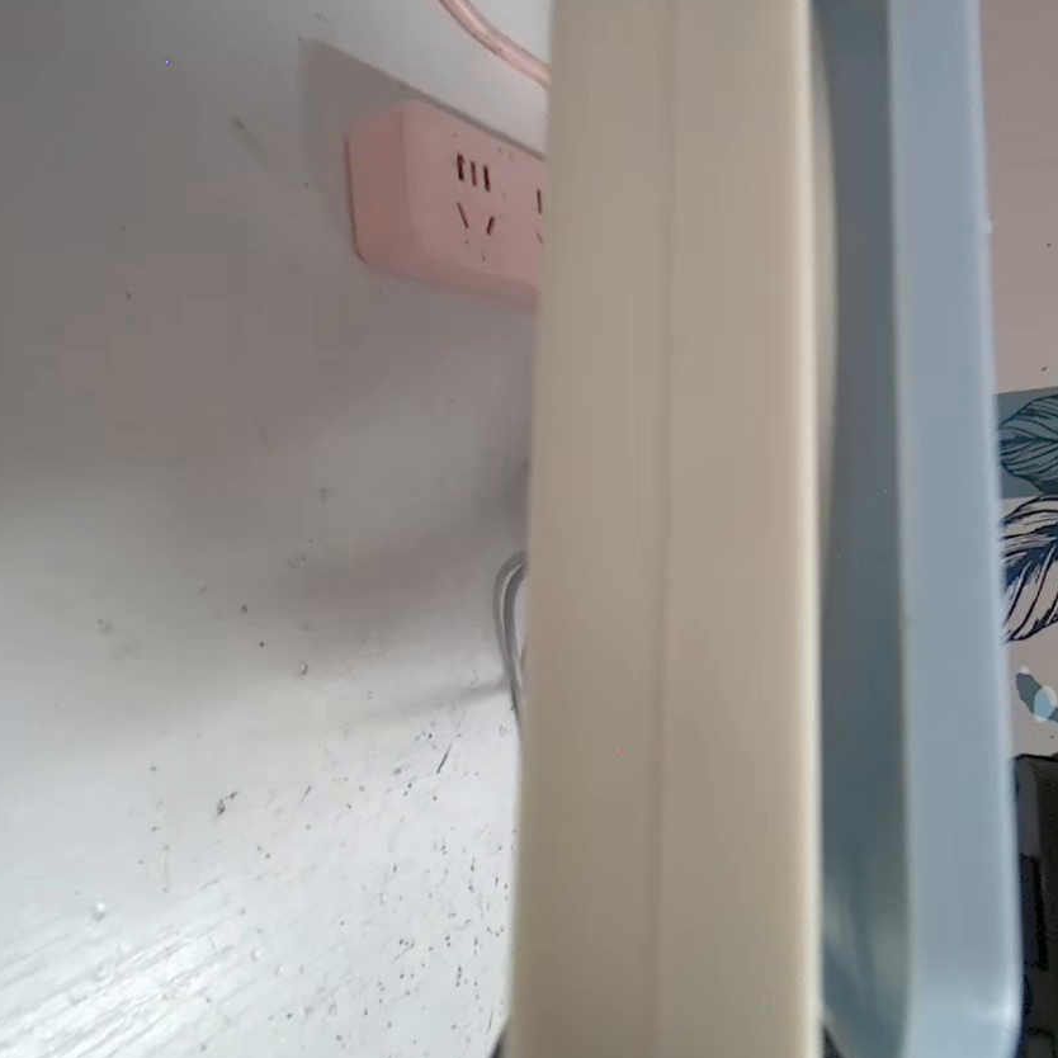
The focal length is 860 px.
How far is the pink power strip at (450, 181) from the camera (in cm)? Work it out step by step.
Real size ≈ 5.0 cm
Opposite edges: (427, 281), (464, 122)
Apparent size = sqrt((464 - 427)^2 + (281 - 122)^2) = 163 px
Distance from the camera = focal length * real size / apparent size = 860 * 5.0 / 163 = 26.4 cm
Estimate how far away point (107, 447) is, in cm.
20.2
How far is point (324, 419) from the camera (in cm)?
25.7
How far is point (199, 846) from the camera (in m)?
0.218
